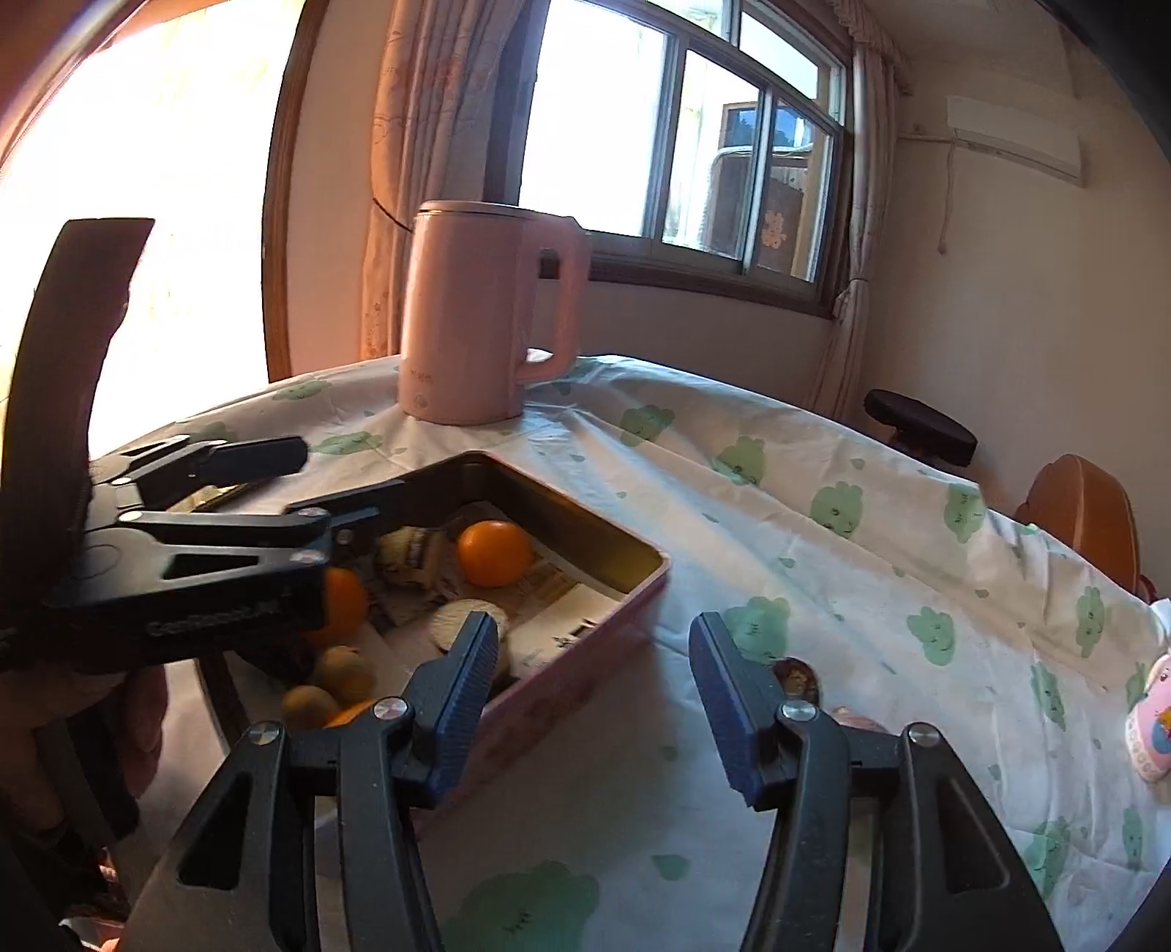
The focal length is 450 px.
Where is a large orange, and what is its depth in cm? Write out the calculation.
Pixel: (494, 550)
Edges: (458, 556), (532, 550)
Span in the image = √((532 − 458)² + (556 − 550)²) = 74 px
Real span ≈ 3.9 cm
Distance from the camera = focal length × real span / span in the image = 450 × 3.9 / 74 = 23.7 cm
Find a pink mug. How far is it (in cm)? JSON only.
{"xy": [465, 371], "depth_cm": 39.8}
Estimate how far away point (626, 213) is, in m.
1.244
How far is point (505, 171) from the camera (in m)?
0.900
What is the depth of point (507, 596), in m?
0.233
